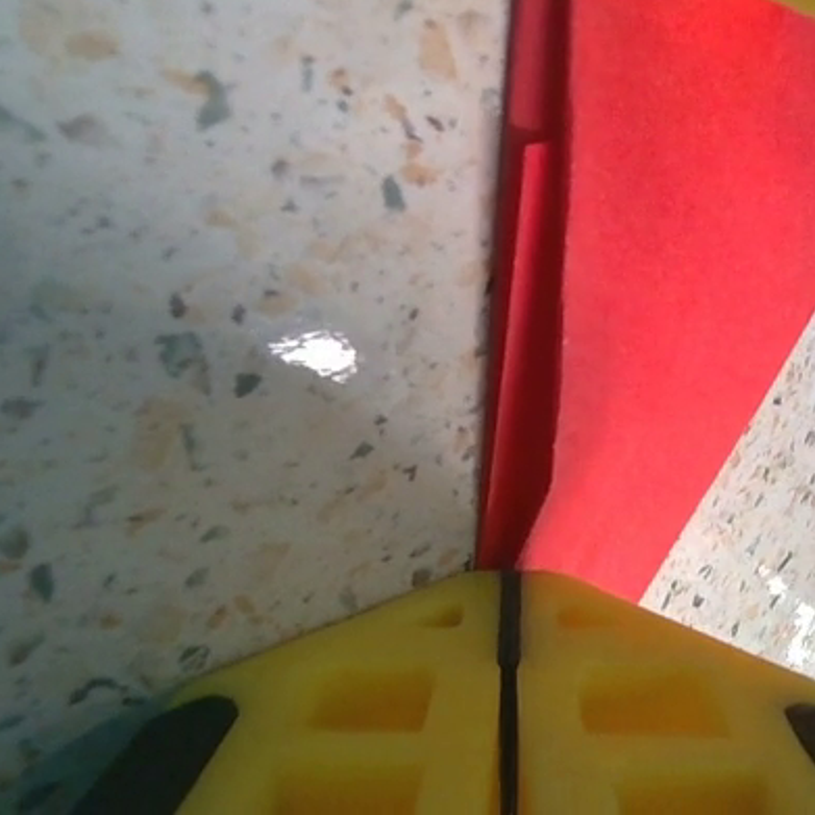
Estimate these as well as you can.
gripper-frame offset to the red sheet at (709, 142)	Right by 2.3 centimeters; up by 4.8 centimeters; forward by 2.7 centimeters
